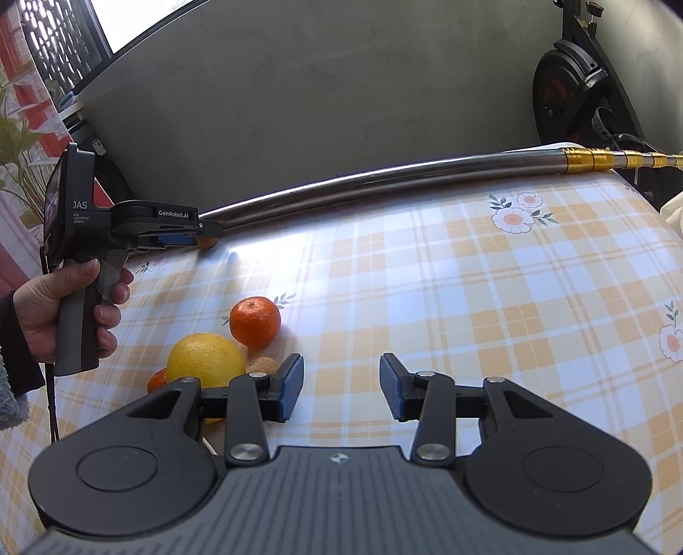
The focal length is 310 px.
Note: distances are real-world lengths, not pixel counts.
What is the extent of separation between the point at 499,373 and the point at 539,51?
1.360m

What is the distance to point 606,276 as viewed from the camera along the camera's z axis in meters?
0.178

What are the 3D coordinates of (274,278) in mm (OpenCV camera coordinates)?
(-58, -3, 283)

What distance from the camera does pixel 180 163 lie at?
4.323 feet

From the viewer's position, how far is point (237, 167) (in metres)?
1.346

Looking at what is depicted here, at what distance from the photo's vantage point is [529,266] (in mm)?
210

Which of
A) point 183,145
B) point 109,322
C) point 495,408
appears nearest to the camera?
point 495,408

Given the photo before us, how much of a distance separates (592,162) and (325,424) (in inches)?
14.56

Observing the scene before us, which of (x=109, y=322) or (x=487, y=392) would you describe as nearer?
(x=487, y=392)

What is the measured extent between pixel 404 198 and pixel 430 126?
105.9cm

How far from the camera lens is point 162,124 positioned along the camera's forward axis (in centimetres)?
116.8

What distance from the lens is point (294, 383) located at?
11.9 cm

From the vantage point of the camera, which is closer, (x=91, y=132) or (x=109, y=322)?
(x=109, y=322)

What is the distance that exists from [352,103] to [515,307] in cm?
117.5

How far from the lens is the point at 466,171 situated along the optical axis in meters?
0.294

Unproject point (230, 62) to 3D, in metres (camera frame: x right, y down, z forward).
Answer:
(-0.433, -0.870, 0.987)

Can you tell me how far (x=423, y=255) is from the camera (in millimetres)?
249

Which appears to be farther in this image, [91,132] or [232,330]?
[91,132]

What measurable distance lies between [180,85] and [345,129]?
750 mm

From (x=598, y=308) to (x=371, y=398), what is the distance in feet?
0.553

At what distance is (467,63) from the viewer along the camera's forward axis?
0.938 m

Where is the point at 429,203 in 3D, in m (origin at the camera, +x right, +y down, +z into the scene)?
(0.087, -0.076, 0.295)

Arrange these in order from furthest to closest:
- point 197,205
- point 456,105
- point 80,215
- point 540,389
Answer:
point 197,205 → point 456,105 → point 80,215 → point 540,389
